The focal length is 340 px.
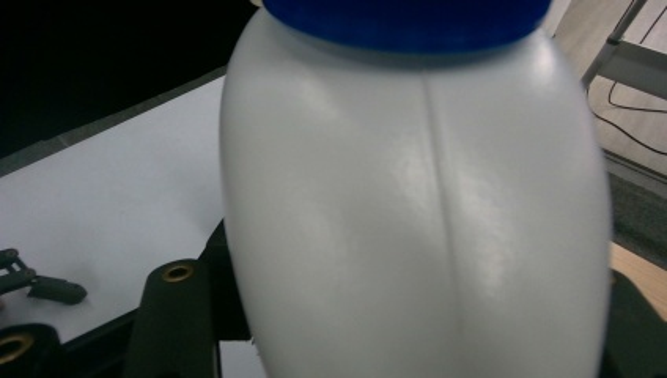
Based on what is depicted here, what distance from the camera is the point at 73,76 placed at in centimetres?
108.9

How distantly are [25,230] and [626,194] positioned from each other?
168.5 cm

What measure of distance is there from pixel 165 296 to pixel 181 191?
1.220 ft

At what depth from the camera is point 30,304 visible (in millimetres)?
319

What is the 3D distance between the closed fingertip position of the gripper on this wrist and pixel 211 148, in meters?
0.393

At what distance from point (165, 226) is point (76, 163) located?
17.1cm

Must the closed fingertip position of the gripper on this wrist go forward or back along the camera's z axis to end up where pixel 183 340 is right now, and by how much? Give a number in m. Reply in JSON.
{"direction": "back", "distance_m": 0.053}

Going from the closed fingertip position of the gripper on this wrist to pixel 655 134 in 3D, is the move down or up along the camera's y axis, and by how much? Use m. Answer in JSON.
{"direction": "up", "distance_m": 0.243}

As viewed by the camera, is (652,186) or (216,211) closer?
(216,211)

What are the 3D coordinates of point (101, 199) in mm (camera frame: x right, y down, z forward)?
(-272, 13, 400)

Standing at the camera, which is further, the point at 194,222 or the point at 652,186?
the point at 652,186

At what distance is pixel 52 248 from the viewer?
1.171 ft

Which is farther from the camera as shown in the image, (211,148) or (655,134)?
(655,134)

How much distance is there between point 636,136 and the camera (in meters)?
1.486

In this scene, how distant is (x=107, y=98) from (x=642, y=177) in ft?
6.666

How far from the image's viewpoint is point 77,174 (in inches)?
16.67

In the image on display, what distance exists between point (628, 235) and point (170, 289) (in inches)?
59.25

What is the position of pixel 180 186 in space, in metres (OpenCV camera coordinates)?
(-0.186, -0.002, 0.415)

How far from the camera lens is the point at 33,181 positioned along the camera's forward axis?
41.3 centimetres

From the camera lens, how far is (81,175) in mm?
421

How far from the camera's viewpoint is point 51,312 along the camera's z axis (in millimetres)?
314

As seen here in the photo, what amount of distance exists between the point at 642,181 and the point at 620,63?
45.8cm

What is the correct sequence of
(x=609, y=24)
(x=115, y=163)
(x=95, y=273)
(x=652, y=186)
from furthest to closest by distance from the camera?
(x=609, y=24)
(x=652, y=186)
(x=115, y=163)
(x=95, y=273)

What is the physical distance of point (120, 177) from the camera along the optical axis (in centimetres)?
42.1

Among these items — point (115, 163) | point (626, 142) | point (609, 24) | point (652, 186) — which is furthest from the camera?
point (609, 24)

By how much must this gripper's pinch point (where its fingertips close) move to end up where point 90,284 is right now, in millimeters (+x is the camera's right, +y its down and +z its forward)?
(-247, 87, 220)

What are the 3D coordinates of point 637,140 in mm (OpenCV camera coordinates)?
(1317, -205, 1466)
